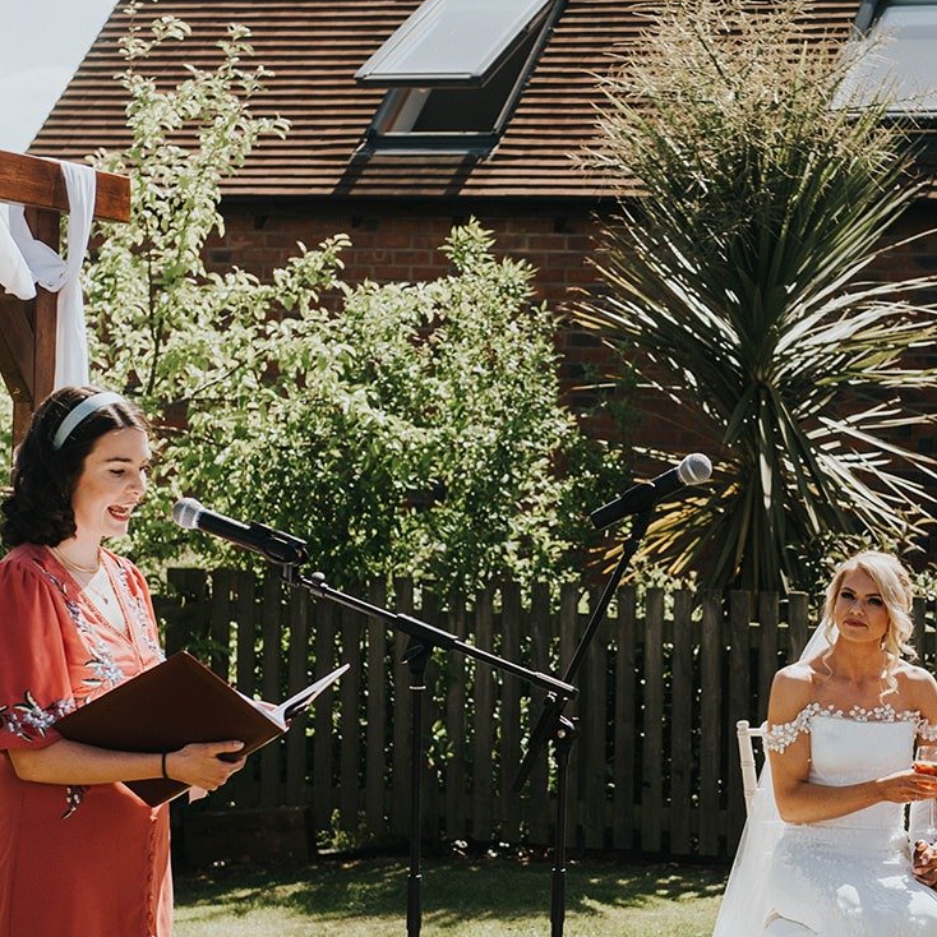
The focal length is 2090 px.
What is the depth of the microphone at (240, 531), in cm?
466.0
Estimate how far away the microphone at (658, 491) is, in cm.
519.5
